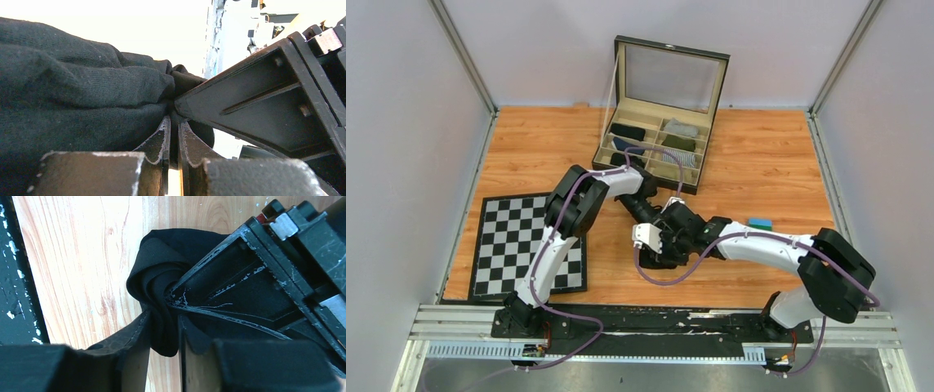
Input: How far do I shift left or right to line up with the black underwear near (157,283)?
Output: Roughly 0.4 cm left.
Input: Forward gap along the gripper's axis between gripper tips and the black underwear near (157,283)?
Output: 0.5 cm more.
